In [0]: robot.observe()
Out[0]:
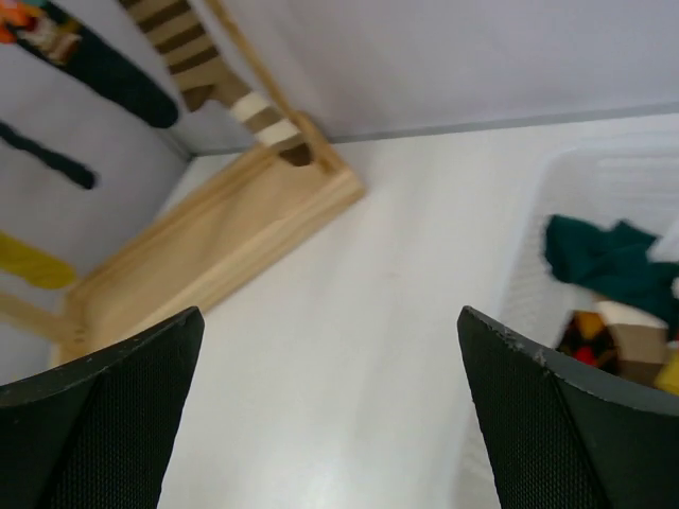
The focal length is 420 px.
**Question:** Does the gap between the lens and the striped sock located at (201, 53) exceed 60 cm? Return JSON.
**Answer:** {"estimate": false}

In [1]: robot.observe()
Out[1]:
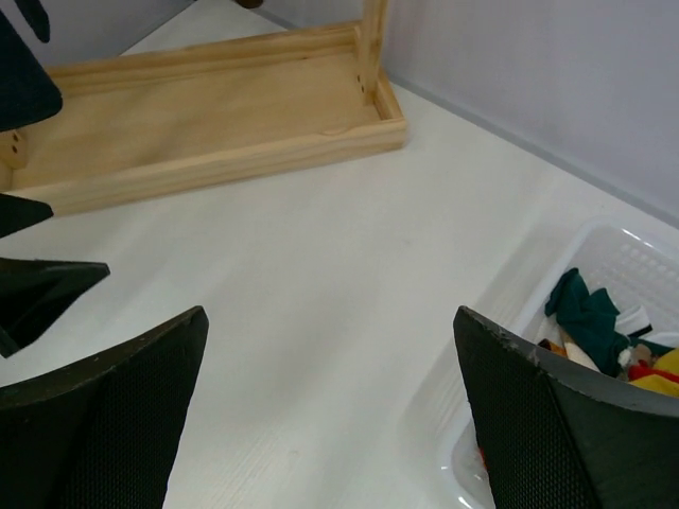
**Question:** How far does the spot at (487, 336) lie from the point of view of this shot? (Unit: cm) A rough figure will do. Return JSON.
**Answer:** {"estimate_cm": 12}

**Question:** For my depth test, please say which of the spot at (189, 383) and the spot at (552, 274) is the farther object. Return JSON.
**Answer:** {"estimate": "spot at (552, 274)"}

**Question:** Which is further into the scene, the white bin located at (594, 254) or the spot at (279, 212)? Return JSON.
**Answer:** {"estimate": "spot at (279, 212)"}

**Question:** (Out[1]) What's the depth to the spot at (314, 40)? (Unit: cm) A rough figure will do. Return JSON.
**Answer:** {"estimate_cm": 67}

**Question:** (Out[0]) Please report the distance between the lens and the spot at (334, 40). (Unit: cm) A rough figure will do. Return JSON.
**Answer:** {"estimate_cm": 59}

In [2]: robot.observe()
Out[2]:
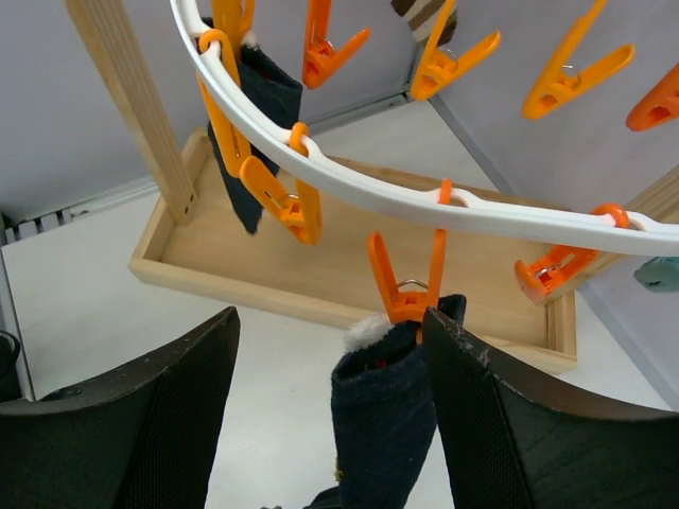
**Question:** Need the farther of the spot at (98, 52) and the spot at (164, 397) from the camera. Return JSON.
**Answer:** {"estimate": "spot at (98, 52)"}

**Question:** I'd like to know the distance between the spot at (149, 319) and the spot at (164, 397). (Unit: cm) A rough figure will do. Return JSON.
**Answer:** {"estimate_cm": 50}

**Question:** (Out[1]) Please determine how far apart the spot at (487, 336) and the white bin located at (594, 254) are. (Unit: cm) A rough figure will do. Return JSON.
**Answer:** {"estimate_cm": 44}

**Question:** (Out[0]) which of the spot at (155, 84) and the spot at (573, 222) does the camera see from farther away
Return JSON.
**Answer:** {"estimate": "spot at (155, 84)"}

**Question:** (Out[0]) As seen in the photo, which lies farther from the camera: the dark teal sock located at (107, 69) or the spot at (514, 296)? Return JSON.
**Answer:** {"estimate": "dark teal sock located at (107, 69)"}

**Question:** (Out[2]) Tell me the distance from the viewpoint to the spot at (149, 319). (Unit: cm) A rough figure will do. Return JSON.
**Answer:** {"estimate_cm": 54}

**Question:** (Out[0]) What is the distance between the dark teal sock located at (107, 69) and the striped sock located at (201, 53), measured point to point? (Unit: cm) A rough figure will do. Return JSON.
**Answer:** {"estimate_cm": 24}

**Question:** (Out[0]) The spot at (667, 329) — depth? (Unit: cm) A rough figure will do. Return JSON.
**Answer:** {"estimate_cm": 32}

